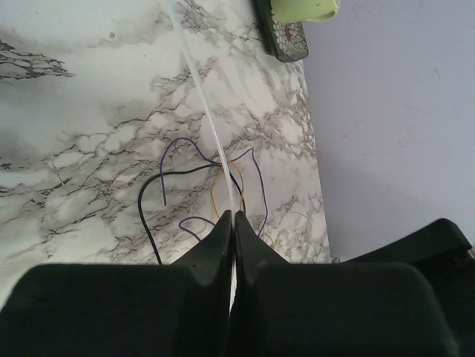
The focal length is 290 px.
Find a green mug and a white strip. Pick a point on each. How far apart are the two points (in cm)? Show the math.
Green mug: at (327, 11), depth ≈ 49.2 cm
White strip: at (172, 13), depth ≈ 30.0 cm
Offset across the image ≈ 24.9 cm
Depth offset = 49.2 − 30.0 = 19.2 cm
Total distance = √(offset across the image² + depth offset²) = √(24.9² + 19.2²) = 31.4 cm
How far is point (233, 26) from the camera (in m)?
0.408
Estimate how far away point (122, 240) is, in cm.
22.6
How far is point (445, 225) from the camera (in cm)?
17.5
